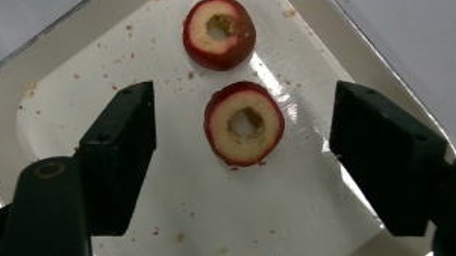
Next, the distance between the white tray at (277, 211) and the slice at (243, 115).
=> 1.7 inches
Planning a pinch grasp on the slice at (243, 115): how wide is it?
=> 1.1 inches
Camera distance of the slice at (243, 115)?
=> 4.8 inches
